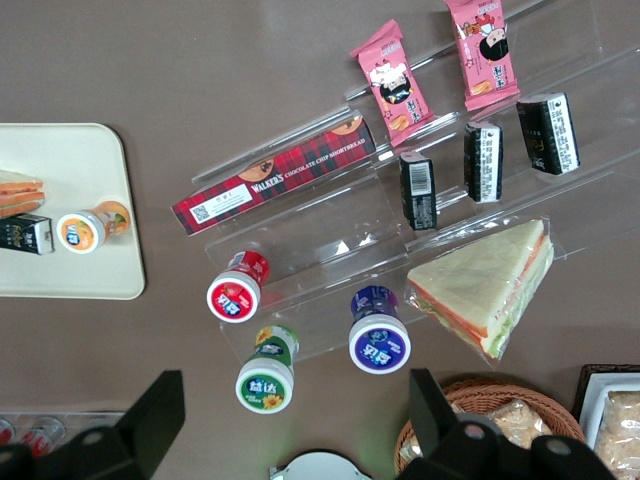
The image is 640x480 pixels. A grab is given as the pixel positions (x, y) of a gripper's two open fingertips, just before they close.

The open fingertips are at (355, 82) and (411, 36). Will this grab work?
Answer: Yes

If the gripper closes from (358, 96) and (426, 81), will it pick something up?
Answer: No

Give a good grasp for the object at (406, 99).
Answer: [[349, 83], [420, 59]]

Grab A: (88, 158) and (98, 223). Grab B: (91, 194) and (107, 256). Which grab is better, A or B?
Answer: B

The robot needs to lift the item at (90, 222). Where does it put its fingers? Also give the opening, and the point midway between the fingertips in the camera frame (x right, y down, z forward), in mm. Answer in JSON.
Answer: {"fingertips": [[89, 254], [101, 199]], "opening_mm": 86, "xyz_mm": [-309, -17, 516]}

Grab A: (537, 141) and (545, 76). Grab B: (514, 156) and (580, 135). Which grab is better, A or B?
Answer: B

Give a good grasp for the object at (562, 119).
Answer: [[512, 152], [578, 122]]

